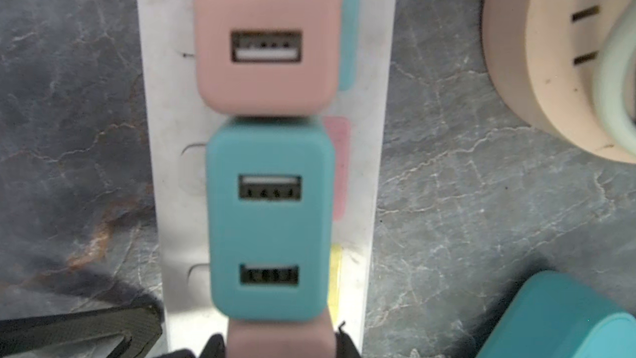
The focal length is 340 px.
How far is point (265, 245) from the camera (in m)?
0.069
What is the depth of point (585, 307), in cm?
13.4
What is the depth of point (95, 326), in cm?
13.3
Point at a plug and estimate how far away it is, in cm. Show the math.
Pixel: (270, 160)
Endpoints: (270, 120), (270, 319)
Size in the image = 319 - 120 = 199 px
True size ~ 4.0 cm
Distance = focal length * true size / size in the image = 340 * 4.0 / 199 = 6.8 cm
